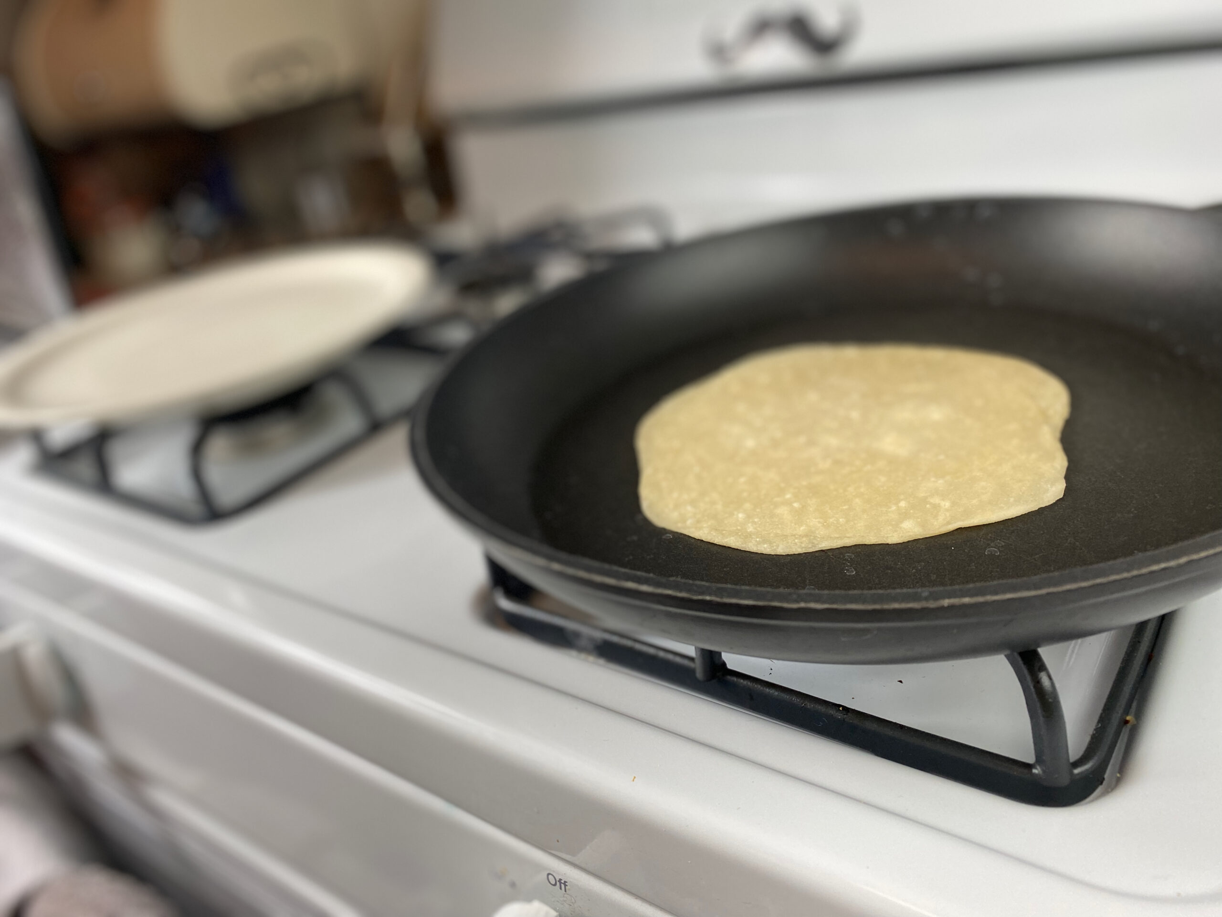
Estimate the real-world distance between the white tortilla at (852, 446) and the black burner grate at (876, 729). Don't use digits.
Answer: Thirteen centimetres.
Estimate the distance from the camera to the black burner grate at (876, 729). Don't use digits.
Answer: Thirty-seven centimetres.
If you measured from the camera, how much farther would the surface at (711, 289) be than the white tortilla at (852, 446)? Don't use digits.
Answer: Thirteen centimetres.
